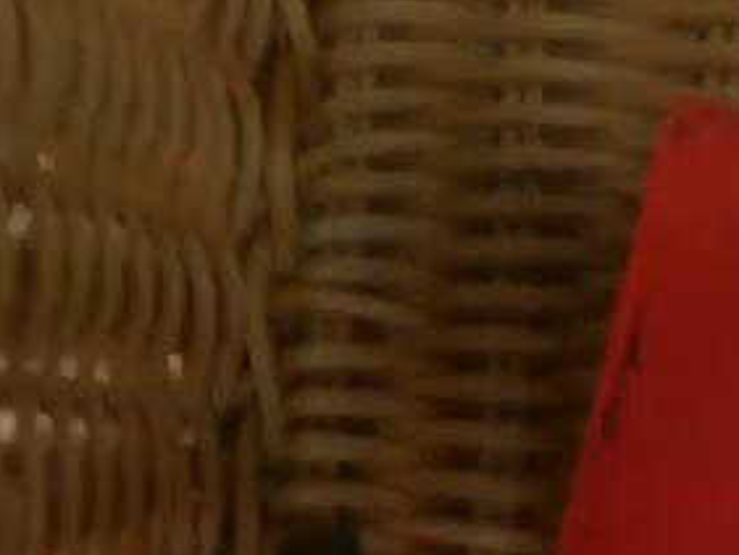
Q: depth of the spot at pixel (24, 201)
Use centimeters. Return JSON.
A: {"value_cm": 16}
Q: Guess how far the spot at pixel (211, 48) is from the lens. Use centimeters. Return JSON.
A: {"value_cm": 19}
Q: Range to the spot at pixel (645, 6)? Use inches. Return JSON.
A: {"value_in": 8}
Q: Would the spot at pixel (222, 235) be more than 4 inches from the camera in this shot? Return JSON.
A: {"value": true}
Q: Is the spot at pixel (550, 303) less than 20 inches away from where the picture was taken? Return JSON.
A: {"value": true}
